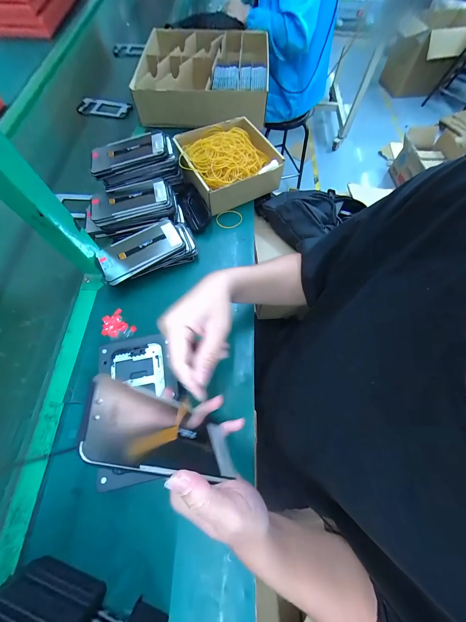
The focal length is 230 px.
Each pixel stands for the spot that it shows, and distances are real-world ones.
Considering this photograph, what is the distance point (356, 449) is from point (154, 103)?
86.3 cm

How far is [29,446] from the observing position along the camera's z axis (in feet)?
1.158

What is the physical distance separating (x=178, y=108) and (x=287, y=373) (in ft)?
2.402

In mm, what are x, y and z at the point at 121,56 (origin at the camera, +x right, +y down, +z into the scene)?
(-418, -950, 847)

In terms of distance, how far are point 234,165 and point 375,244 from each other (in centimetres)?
36.3

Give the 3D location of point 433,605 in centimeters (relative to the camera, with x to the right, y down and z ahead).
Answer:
(14.9, 21.9, 16.9)

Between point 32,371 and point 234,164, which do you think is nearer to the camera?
point 32,371

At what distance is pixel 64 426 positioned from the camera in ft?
1.169

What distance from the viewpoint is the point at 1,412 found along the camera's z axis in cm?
37.5

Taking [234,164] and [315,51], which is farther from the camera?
[315,51]

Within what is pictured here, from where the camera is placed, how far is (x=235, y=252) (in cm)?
48.5

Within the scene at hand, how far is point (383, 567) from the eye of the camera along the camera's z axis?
0.212m

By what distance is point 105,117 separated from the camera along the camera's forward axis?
700mm

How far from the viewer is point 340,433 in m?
0.287

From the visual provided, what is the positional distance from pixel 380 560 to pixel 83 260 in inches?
22.12

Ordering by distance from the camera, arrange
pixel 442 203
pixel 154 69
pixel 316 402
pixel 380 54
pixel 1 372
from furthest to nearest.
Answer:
pixel 380 54
pixel 154 69
pixel 1 372
pixel 316 402
pixel 442 203

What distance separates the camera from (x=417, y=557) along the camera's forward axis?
183 millimetres

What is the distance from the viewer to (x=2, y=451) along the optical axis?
35.4 cm

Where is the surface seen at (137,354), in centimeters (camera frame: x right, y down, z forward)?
(-14.5, 6.6, 34.5)

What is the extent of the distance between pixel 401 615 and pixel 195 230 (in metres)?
0.580

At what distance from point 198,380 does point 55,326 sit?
0.364 meters

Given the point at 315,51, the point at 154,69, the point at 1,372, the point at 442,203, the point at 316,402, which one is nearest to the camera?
the point at 442,203

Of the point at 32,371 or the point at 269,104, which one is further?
the point at 269,104
